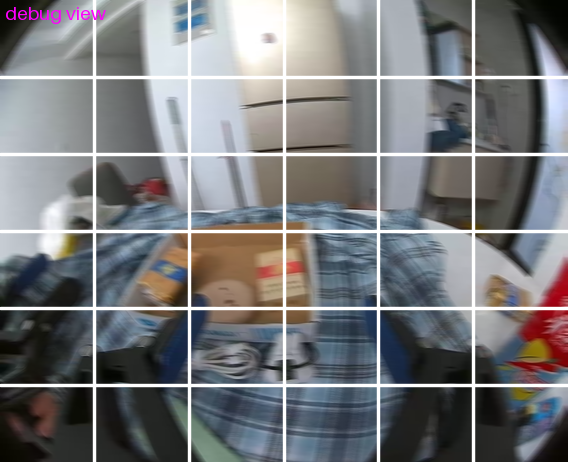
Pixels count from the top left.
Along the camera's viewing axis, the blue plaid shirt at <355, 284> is 273 mm out.
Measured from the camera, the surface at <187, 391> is 168 mm away.
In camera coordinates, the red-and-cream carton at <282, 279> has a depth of 263 mm.
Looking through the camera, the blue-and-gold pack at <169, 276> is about 261 mm away.
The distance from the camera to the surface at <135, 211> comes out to 463 mm.
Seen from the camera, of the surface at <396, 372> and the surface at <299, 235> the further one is the surface at <299, 235>.
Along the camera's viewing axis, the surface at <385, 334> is 79 mm out.
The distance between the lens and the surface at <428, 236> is 278 mm.
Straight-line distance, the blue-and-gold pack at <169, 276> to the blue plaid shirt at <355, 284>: 249 mm.
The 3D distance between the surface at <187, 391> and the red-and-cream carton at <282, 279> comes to 174 mm.
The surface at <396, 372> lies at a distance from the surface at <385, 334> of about 19 mm.
